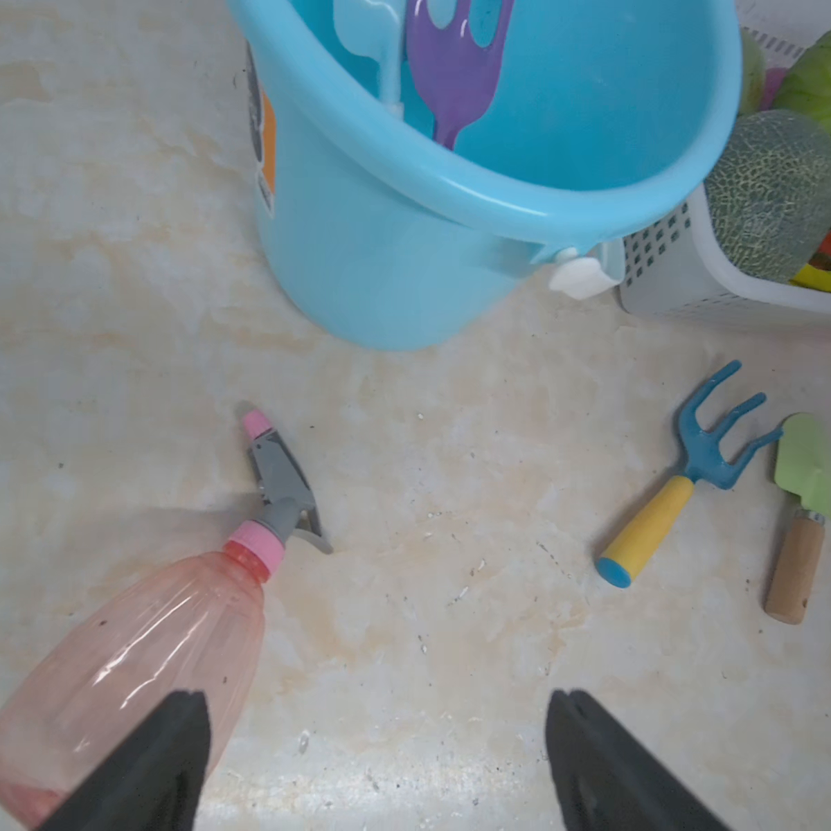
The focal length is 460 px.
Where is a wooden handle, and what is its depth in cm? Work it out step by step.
Location: (798, 558)
Edges: (781, 621), (812, 513)
Size in the image = sqrt((812 - 781)^2 + (621 - 513)^2) = 112 px
Physical size: about 8.7 cm
Distance = focal length * physical size / size in the image = 460 * 8.7 / 112 = 35.7 cm
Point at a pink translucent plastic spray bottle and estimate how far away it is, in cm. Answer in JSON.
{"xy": [175, 636], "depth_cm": 20.3}
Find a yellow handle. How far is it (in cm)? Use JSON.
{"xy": [632, 549], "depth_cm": 31.9}
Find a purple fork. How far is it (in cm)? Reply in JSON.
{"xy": [456, 67], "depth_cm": 22.0}
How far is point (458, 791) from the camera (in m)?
0.28
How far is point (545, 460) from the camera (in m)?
0.34
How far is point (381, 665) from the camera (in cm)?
28.1
